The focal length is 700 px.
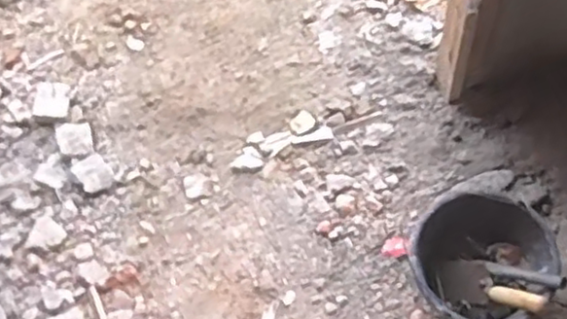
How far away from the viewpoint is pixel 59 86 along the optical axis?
5.558 ft

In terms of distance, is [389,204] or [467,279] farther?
[389,204]

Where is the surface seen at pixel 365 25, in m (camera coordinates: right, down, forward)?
(0.202, -0.326, 1.718)

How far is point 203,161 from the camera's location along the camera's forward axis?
1577mm

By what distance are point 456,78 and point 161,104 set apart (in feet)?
2.213

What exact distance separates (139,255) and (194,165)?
0.231 m

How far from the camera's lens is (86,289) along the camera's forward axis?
4.680 ft

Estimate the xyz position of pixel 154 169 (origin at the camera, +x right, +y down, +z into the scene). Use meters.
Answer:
(-0.279, 0.024, 1.575)

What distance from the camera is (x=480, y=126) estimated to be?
1517mm

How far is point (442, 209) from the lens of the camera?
51.54 inches

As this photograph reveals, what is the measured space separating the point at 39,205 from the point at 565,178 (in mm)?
1118

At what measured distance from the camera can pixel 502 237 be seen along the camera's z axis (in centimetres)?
130.3

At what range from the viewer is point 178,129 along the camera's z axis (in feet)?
5.324

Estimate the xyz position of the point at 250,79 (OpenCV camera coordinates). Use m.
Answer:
(-0.074, -0.186, 1.673)

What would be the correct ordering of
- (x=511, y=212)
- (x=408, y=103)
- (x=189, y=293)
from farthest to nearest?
(x=408, y=103) > (x=189, y=293) > (x=511, y=212)

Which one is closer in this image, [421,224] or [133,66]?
[421,224]

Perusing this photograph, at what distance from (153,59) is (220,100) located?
8.27 inches

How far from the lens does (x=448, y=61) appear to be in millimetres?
1514

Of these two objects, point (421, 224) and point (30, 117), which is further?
point (30, 117)

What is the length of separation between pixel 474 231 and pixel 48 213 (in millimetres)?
878

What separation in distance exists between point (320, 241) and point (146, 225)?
1.214 feet

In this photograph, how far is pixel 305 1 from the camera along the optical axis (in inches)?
69.67

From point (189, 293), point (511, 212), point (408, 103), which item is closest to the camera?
point (511, 212)
